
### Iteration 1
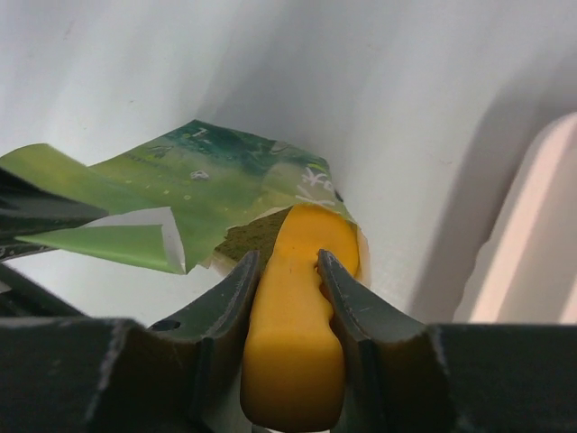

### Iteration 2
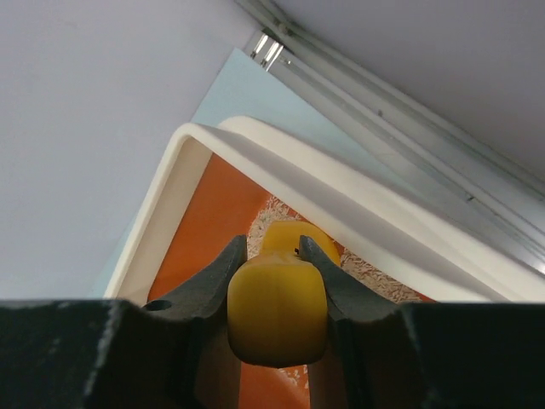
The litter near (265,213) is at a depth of 441mm.
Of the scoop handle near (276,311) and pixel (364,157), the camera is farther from pixel (364,157).
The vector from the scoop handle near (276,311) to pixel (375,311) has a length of 22mm.
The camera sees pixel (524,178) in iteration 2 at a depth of 325mm.
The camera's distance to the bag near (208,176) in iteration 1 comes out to 271mm.
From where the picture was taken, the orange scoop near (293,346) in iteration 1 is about 79mm away.
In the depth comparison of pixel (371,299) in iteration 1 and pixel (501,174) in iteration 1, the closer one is pixel (371,299) in iteration 1.
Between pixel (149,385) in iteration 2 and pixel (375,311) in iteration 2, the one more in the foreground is pixel (149,385) in iteration 2.
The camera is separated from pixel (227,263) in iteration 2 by 109mm.
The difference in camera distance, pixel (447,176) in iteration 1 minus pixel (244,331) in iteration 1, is 318mm.
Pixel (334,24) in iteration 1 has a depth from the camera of 414mm.
